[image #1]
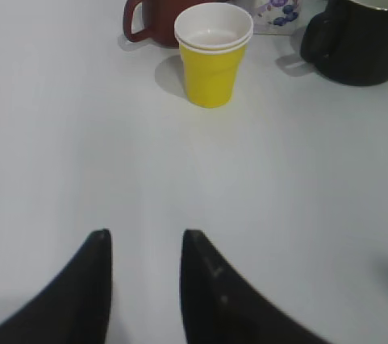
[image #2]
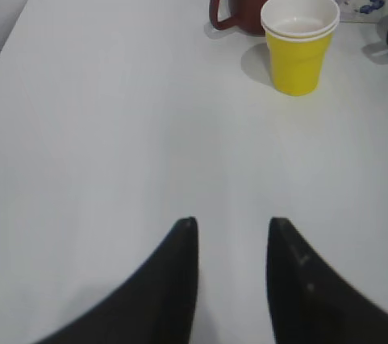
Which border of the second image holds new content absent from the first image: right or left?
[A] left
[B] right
A
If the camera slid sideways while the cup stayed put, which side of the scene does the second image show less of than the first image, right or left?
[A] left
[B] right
B
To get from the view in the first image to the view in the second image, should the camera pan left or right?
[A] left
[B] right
A
